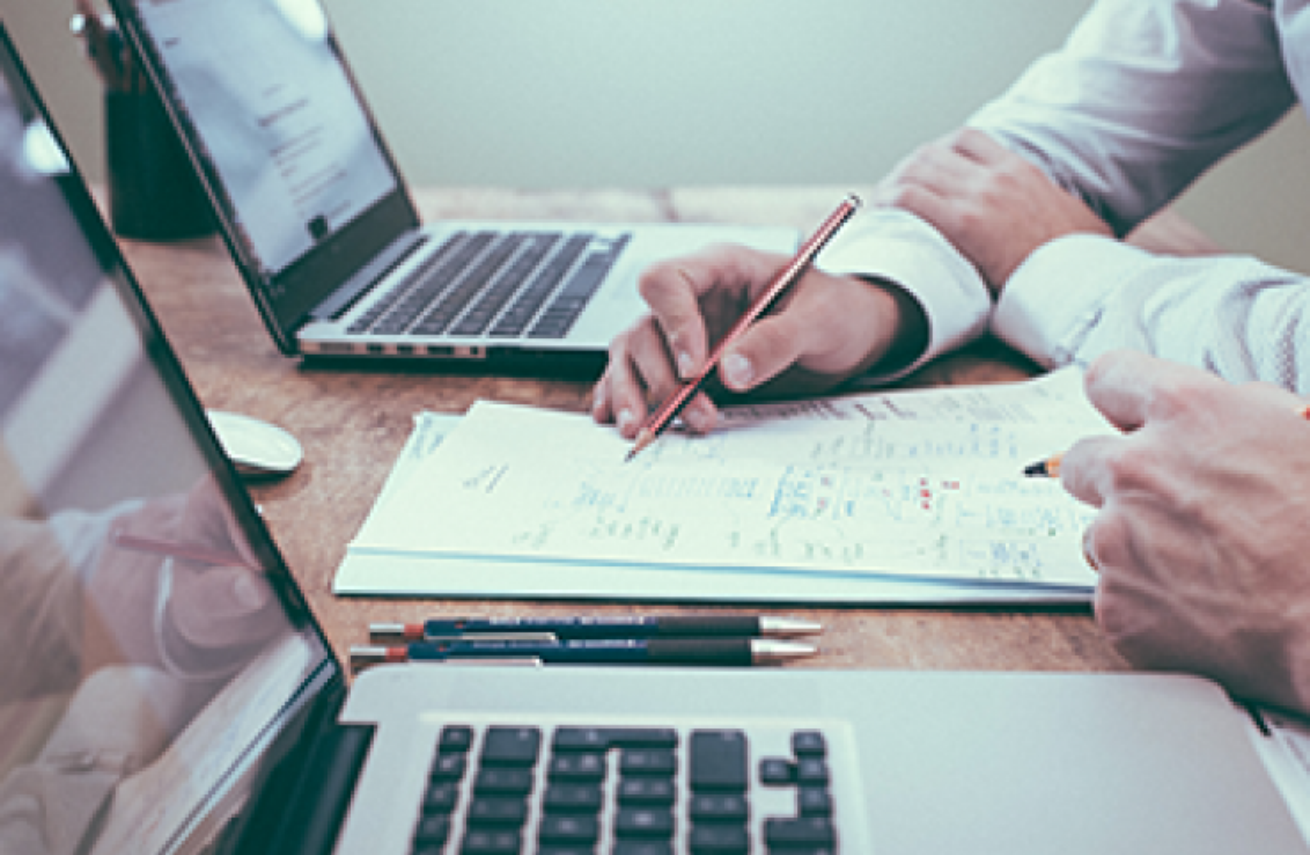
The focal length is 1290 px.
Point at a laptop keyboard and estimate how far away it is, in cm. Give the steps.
Location: (495, 285)
Endpoints: (349, 328), (627, 243)
Size in pixels = √((627 − 349)² + (328 − 243)²) = 291 px
Real size ≈ 14.0 cm
Depth = focal length × real size ÷ size in pixels = 1290 × 14.0 ÷ 291 = 62.1 cm
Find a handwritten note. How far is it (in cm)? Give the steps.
Location: (762, 490)
Endpoints: (367, 522), (1104, 431)
Size in pixels = √((1104 − 367)² + (522 − 431)²) = 743 px
Real size ≈ 25.9 cm
Depth = focal length × real size ÷ size in pixels = 1290 × 25.9 ÷ 743 = 45.0 cm
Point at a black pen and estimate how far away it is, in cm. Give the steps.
Location: (597, 652)
Endpoints: (351, 652), (817, 649)
Size in pixels = √((817 − 351)² + (652 − 649)²) = 466 px
Real size ≈ 13.5 cm
Depth = focal length × real size ÷ size in pixels = 1290 × 13.5 ÷ 466 = 37.4 cm
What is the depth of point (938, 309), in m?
0.566
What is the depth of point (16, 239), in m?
0.302
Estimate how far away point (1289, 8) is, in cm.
63.2
